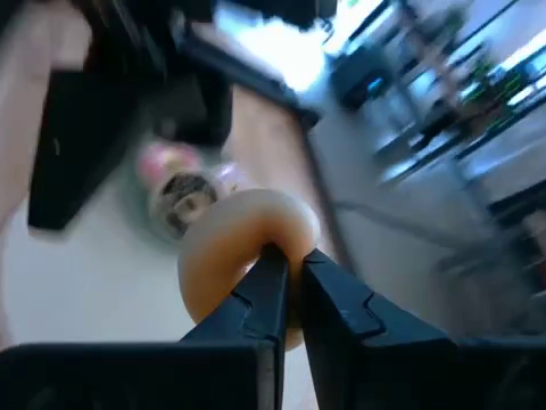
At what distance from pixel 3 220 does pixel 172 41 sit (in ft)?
0.832

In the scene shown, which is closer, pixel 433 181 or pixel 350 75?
pixel 350 75

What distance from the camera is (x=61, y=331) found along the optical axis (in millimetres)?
290

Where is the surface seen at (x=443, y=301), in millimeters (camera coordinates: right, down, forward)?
(1338, 757, 2940)

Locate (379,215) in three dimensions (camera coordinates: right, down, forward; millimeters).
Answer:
(867, 88, 3050)

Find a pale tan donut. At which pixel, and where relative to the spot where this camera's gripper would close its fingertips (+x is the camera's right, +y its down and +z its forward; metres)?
(230, 246), offset (-0.019, -0.007, -0.008)

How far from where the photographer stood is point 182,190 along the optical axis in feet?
1.266

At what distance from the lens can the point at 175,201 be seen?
0.385 meters

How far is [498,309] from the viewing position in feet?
9.747

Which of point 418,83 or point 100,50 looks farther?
point 418,83

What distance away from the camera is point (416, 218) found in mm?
3481

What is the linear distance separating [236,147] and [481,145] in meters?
4.190

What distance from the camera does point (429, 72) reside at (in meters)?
3.911

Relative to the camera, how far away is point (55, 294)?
0.301 metres

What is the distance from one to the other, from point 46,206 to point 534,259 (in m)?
3.665

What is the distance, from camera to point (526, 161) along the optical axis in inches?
149.92

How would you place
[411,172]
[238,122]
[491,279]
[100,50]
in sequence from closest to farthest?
[100,50]
[238,122]
[491,279]
[411,172]

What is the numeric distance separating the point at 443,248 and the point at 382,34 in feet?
7.692
